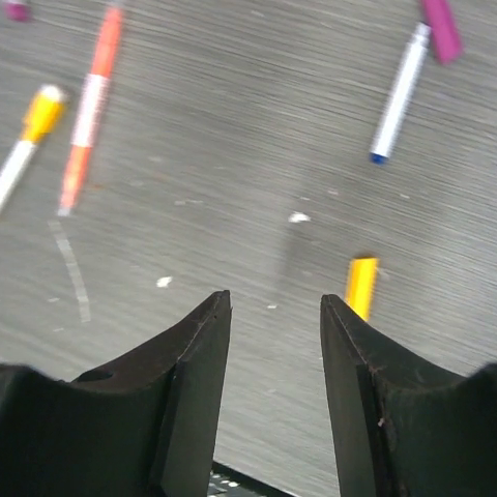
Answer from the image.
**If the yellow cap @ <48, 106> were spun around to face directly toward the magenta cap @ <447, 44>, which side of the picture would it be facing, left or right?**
right

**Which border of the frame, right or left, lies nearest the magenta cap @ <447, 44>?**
right

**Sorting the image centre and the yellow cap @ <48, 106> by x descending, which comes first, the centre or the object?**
the centre

